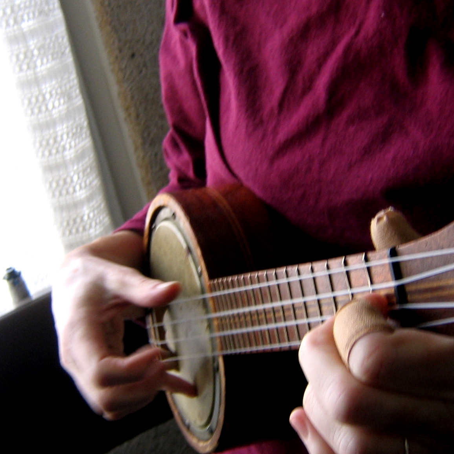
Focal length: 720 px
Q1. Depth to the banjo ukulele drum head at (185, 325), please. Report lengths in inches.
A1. 21.6

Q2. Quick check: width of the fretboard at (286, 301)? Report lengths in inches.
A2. 1.8

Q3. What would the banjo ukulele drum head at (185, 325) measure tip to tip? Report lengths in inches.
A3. 7.0

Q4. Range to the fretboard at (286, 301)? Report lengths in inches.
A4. 16.5

